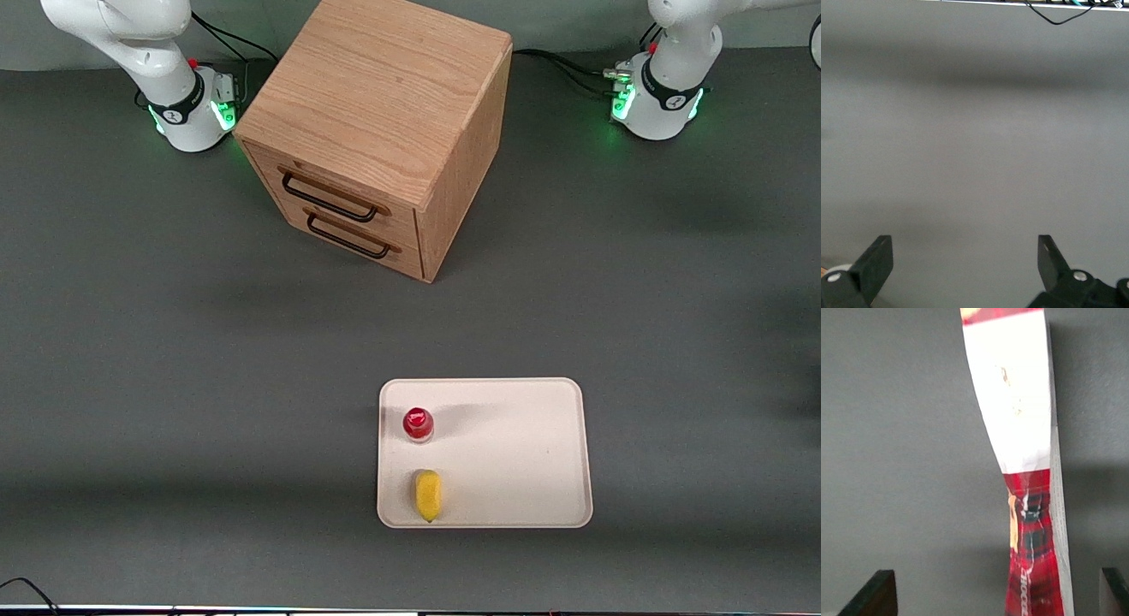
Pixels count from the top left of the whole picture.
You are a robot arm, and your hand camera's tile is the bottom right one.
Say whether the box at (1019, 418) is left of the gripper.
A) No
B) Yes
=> A) No
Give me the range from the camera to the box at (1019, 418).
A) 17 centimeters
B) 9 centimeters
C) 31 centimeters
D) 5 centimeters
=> A) 17 centimeters
